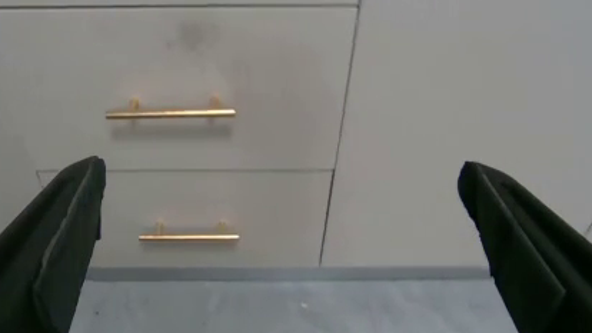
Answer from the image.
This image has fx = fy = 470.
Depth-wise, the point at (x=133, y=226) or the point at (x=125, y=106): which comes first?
point at (x=125, y=106)
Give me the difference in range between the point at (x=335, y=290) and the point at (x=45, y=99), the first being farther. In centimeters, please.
29.9
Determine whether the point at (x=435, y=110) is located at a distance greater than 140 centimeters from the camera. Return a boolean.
False
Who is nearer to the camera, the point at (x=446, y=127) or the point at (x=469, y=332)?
point at (x=446, y=127)
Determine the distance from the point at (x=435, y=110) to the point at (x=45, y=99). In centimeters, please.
47.7
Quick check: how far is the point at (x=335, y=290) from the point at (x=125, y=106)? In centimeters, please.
49.5
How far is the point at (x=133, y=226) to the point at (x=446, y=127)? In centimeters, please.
47.8
